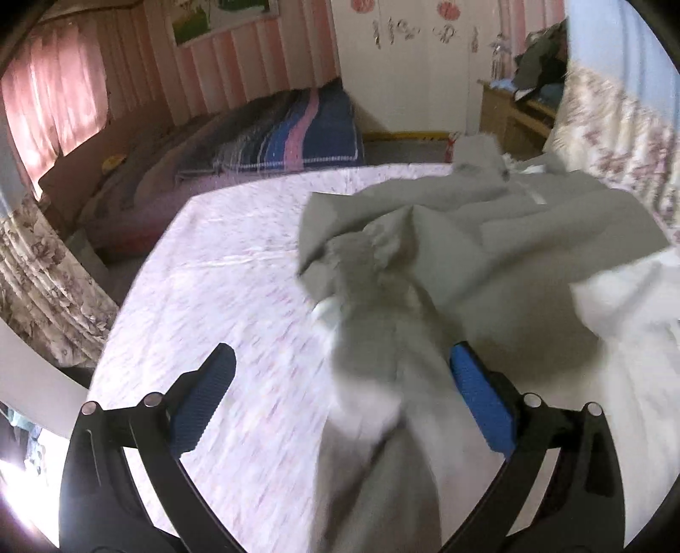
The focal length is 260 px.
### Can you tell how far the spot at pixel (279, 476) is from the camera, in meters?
Its depth is about 0.127 m.

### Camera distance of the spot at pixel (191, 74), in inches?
Its depth is about 80.2 in.

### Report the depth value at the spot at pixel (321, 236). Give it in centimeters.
21.5 cm from the camera.

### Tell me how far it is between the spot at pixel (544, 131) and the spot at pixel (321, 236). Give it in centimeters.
Around 155.1 cm, point to point.

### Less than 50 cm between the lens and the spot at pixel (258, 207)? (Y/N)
Y

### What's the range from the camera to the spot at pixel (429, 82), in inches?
Roughly 72.4 in from the viewpoint.

